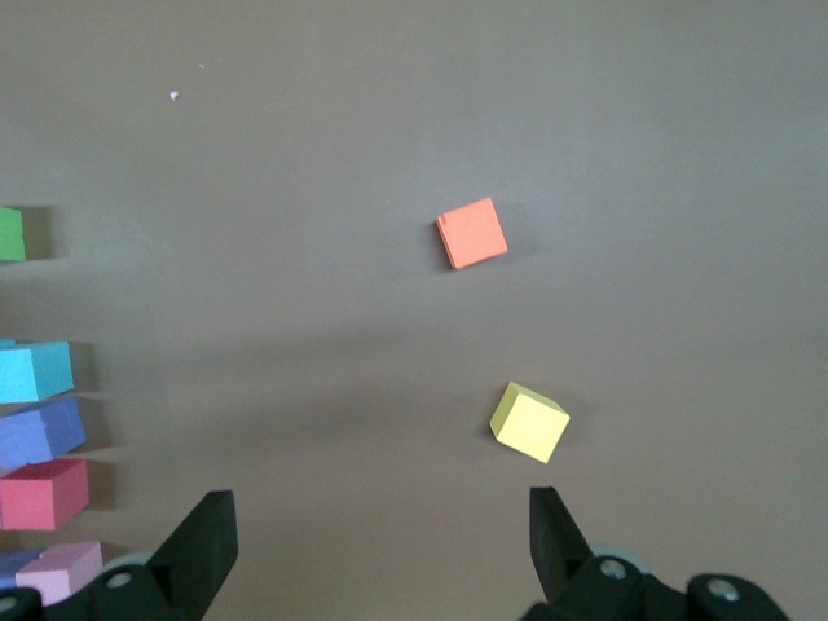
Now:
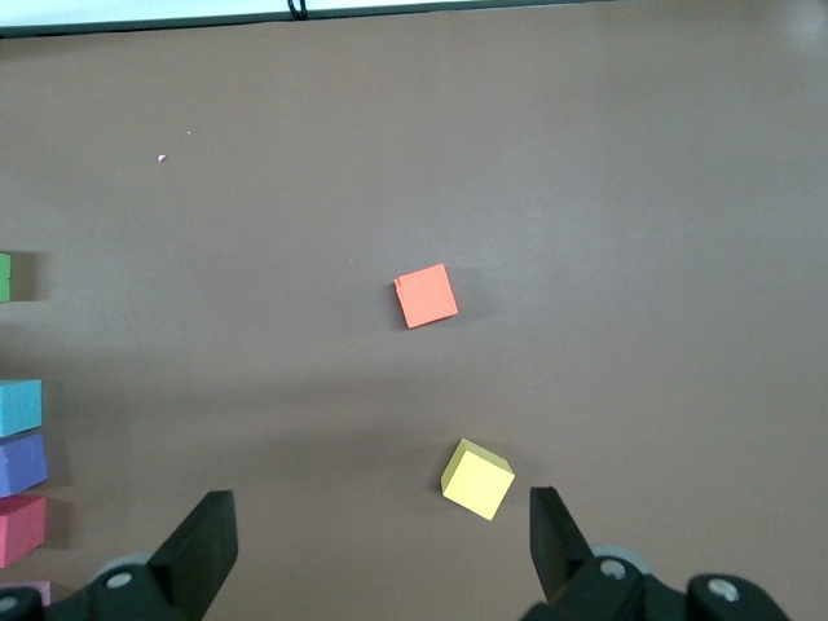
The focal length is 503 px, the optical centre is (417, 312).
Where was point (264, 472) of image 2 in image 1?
[307, 426]
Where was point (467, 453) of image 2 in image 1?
[520, 396]
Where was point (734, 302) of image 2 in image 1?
[793, 228]
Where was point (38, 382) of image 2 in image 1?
[65, 344]
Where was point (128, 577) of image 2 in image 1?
on the gripper
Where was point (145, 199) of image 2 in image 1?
[160, 143]
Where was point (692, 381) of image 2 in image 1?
[748, 313]
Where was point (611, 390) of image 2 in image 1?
[663, 326]
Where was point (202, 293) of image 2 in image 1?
[230, 242]
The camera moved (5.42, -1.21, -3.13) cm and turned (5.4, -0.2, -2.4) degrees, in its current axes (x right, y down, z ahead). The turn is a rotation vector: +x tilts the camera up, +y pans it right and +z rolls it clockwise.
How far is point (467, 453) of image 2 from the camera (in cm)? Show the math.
In image 1: (520, 396)
Lens distortion: small
Without the rotation = (520, 396) rotated by (-5.4, 0.2, 2.4) degrees = (519, 450)
Parallax in x = 519 - 467 = 52 px
Pixels from centre = 519 - 417 = 102 px
Depth = (focal length · move right - pixels from centre · move ahead) / parallax = (503 · 5.42 - 102 · (-3.13)) / 52 = (2726.26 - (-319.26)) / 52 = 3045.52 / 52 = 58.6 cm
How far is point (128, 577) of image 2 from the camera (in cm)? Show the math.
In image 1: it moves with the camera, so can't triangulate
Estimated depth ≈ 10.3 cm
